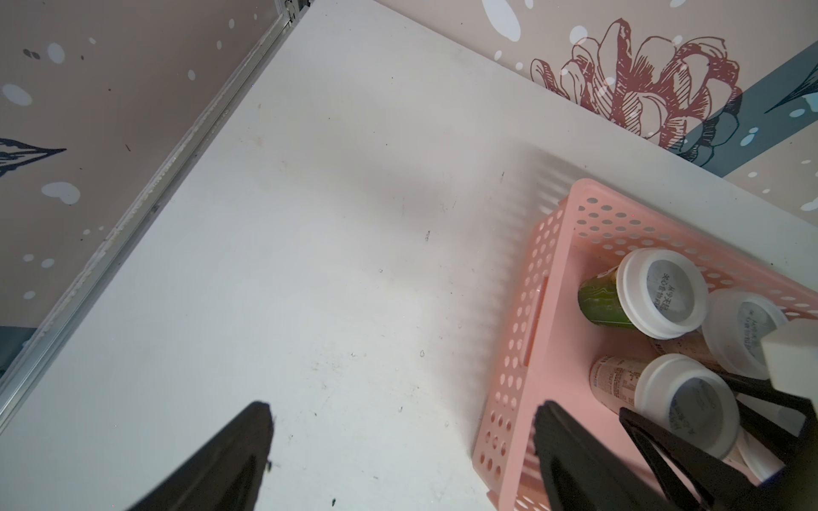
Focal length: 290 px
Q1. Nudging the Chobani cup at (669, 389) sideways with fingers on its right side in the camera's view: toward the gripper or away from the gripper?
A1. toward the gripper

Q2. Say the pink basket at (614, 222) is blown leftward. Does it drift toward the edge or the middle of the image?
A2. the middle

Q3. If this image were rotated 180 degrees, which side of the gripper would the Chobani cup be on, right or left?
A3. left

